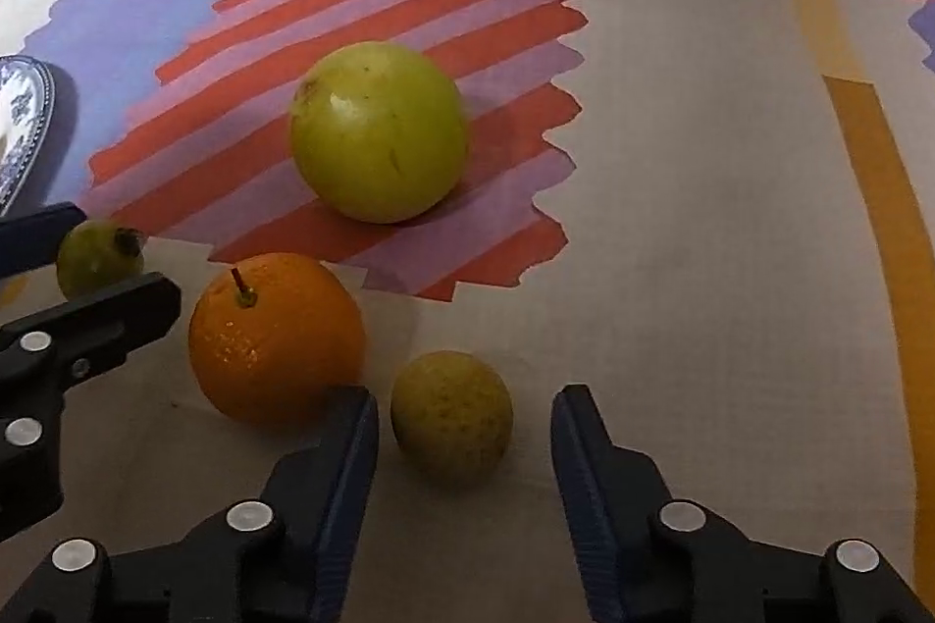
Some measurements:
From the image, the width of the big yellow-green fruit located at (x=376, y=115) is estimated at 4.6 cm.
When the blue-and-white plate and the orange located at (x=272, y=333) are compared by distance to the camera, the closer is the orange.
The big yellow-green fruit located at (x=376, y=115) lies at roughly 14.3 cm from the camera.
